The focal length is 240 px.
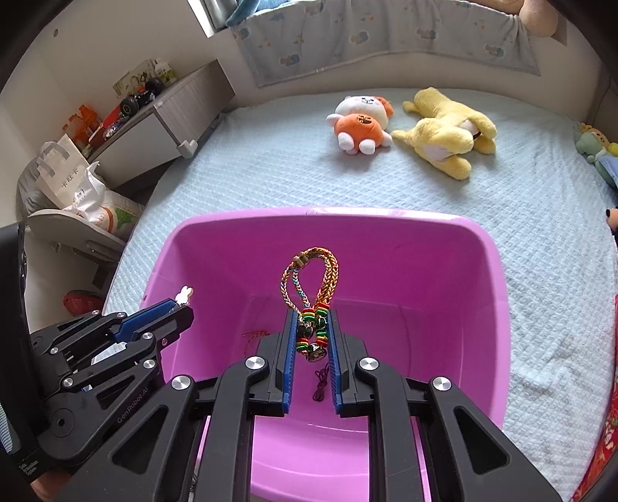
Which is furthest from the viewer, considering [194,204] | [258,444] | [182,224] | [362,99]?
[194,204]

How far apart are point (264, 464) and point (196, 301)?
27.4cm

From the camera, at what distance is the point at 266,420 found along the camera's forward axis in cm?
30.1

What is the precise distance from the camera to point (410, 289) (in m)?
0.285

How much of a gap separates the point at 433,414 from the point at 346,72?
96.2cm

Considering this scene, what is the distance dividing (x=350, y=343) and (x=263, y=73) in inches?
39.31

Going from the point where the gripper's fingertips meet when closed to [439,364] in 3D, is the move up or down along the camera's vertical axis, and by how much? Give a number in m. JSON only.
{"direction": "down", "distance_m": 0.085}

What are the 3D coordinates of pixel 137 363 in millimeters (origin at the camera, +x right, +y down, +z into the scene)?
(-96, 55, 98)

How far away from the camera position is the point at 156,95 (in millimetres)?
572

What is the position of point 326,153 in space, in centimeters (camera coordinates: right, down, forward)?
(4.1, -26.9, 53.4)

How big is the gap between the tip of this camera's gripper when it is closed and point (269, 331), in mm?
257

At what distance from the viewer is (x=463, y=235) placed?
0.582 feet

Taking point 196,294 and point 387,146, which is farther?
point 387,146

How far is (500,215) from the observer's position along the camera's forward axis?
0.352 m

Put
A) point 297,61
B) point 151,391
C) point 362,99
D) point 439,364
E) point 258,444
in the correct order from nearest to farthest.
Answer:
point 151,391 < point 439,364 < point 258,444 < point 362,99 < point 297,61

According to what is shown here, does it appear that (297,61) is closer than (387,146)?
No

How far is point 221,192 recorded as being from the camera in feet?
1.853

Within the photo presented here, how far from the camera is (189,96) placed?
1.804ft

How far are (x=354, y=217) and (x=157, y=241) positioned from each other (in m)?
0.574

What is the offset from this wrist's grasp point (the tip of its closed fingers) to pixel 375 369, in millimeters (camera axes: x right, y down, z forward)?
(22, 1, -54)

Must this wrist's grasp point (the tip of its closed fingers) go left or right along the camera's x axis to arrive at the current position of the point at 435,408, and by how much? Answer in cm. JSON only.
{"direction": "right", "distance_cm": 3.7}

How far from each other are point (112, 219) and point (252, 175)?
55.4 cm

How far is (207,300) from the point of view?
0.320 metres

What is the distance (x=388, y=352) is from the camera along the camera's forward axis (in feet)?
1.015

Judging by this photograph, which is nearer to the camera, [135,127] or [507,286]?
[507,286]

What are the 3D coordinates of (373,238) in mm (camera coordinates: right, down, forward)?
(60, -25, 220)

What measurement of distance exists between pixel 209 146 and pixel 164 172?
0.211 m
